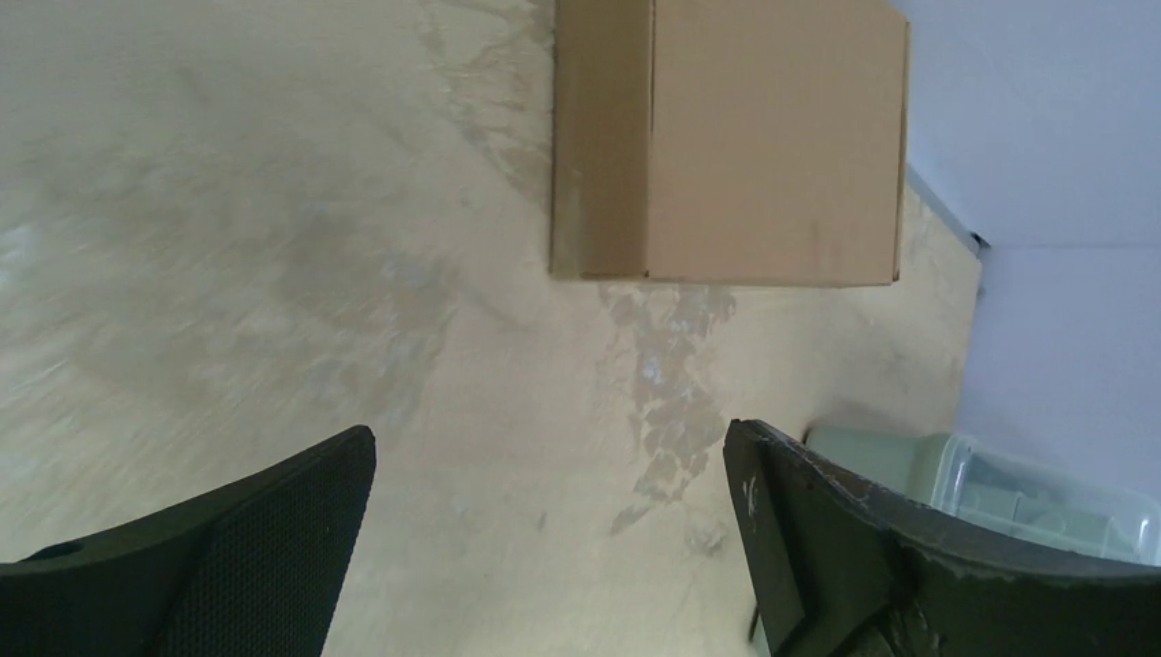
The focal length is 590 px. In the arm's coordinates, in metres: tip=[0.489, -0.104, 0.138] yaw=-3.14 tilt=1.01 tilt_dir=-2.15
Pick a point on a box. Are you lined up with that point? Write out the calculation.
Box: at (731, 99)
Spot straight below the gripper: (371, 378)
Gap right in the picture ≈ 0.142 m
Gap up in the picture ≈ 0.127 m
Picture right, in the arm's axes = (cos(yaw), sin(yaw)) = (cos(-3.14), sin(-3.14)) = (-1.000, -0.002)
Picture up, in the arm's axes = (-sin(yaw), cos(yaw)) = (0.002, -1.000)
Move = gap right · picture right + gap up · picture up = 0.142 · (-1.000, -0.002) + 0.127 · (0.002, -1.000) = (-0.142, -0.127) m
New position = tip + move = (0.489, -0.104) + (-0.142, -0.127) = (0.347, -0.231) m
Length of the move = √((-0.142)² + (-0.127)²) = 0.191 m
Lined up (within 0.02 m)? 0.191 ≥ 0.02, so no
